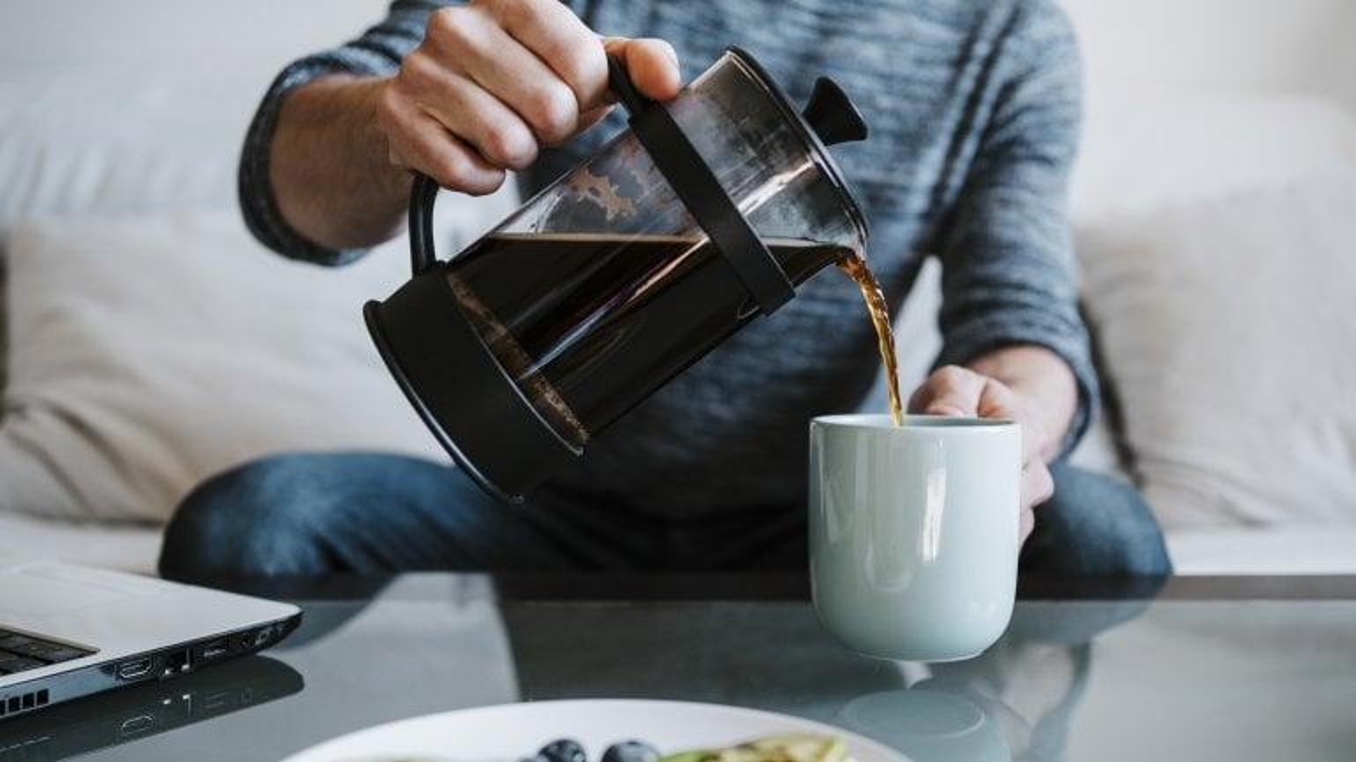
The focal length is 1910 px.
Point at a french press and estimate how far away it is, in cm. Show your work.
Pixel: (619, 270)
Opposite edges: (418, 410), (851, 104)
Size in pixels = √((851 - 418)² + (410 - 104)²) = 530 px
True size ≈ 20.8 cm
Distance = focal length × true size / size in pixels = 1910 × 20.8 / 530 = 75.0 cm
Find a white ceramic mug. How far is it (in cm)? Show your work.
Pixel: (914, 532)
Opposite edges: (909, 416), (920, 660)
Size in pixels = √((920 - 909)² + (660 - 416)²) = 244 px
True size ≈ 10.1 cm
Distance = focal length × true size / size in pixels = 1910 × 10.1 / 244 = 79.1 cm
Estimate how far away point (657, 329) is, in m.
0.75
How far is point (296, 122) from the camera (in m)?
1.08
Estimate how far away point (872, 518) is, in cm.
78.1
